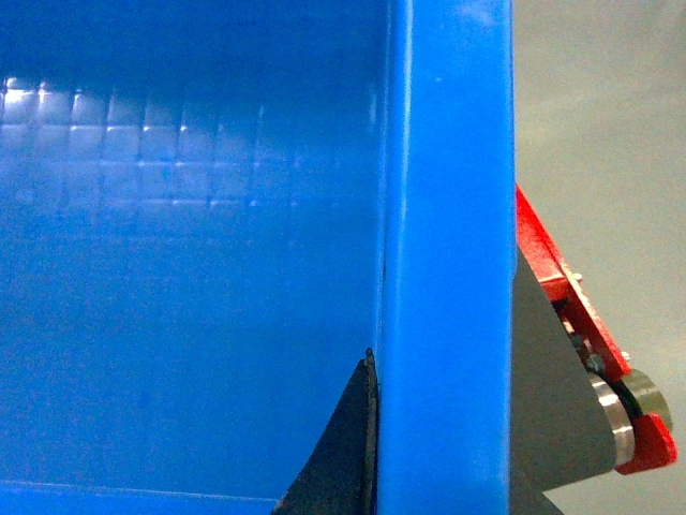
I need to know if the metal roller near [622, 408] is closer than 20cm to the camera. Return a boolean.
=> False
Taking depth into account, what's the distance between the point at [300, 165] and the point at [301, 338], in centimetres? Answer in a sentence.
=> The Euclidean distance from the point at [300, 165] to the point at [301, 338] measures 9.1cm.
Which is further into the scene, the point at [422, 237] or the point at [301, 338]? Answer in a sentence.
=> In this photo, of the point at [422, 237] and the point at [301, 338], the more distant one is the point at [301, 338].
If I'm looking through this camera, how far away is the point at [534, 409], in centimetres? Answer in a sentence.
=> The distance from the camera to the point at [534, 409] is 36.3cm.
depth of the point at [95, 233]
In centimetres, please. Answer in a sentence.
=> The distance between the camera and the point at [95, 233] comes out to 22.8cm.
